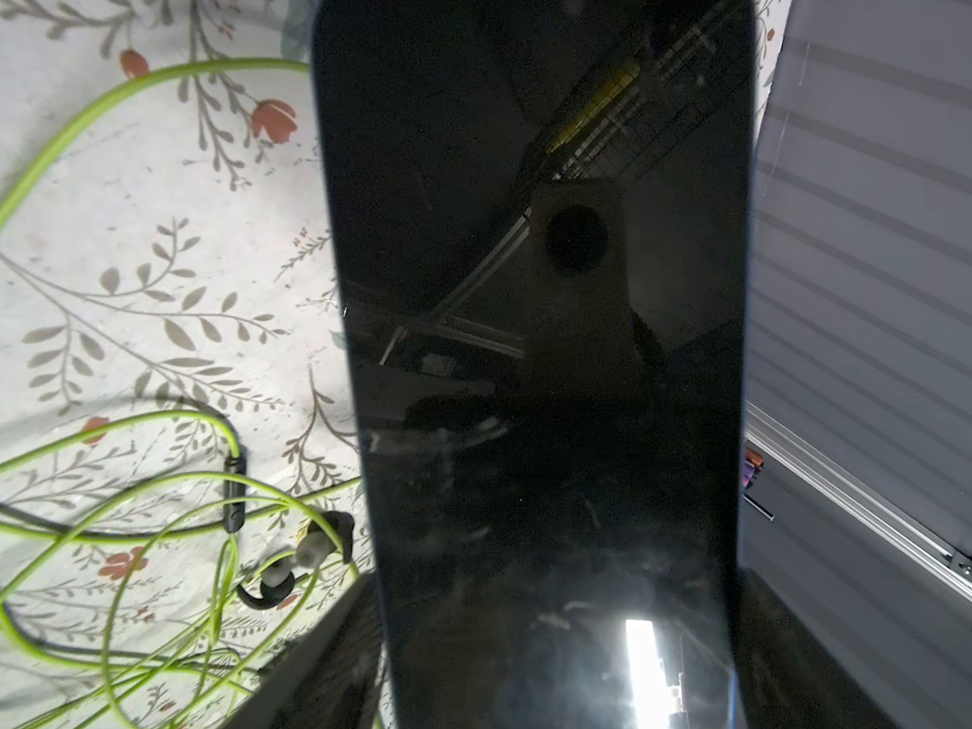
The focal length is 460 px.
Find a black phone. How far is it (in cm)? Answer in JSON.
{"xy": [533, 87], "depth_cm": 6.9}
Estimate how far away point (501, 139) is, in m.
0.071
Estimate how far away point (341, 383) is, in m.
0.199
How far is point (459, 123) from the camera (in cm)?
7.1
